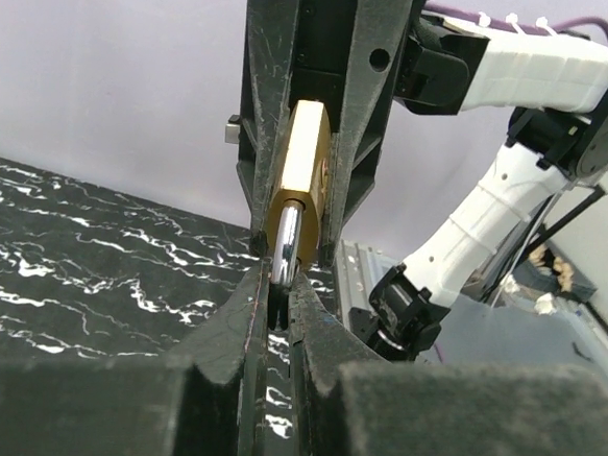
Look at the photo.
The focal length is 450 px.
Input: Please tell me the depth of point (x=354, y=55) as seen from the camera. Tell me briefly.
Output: It's 17.3 cm away.
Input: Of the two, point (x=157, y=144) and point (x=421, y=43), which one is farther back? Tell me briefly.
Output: Point (x=157, y=144) is further.
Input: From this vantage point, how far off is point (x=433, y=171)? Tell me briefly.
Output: 79.6 cm or so.
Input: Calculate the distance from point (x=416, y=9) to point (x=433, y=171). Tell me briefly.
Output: The distance is about 62.2 cm.
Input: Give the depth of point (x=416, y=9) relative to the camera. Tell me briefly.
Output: Maybe 19.9 cm.
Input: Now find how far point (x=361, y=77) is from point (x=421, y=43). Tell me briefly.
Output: Straight line: 13.6 cm.
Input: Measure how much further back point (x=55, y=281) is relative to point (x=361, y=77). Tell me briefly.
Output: 37.5 cm, approximately.
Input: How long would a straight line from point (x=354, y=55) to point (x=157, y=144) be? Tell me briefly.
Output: Just about 63.7 cm.
